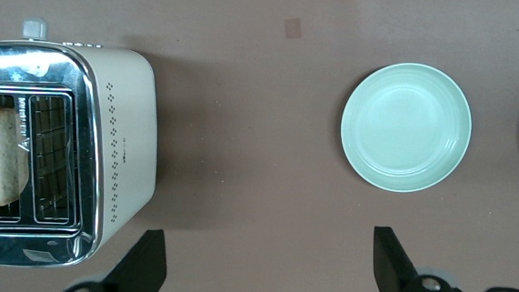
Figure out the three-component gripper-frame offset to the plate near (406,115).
right by 185 mm; up by 10 mm; forward by 385 mm
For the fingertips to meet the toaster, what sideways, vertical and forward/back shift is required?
left by 215 mm; up by 22 mm; forward by 205 mm
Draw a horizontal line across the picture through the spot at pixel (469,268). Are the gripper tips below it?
no
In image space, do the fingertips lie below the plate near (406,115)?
yes
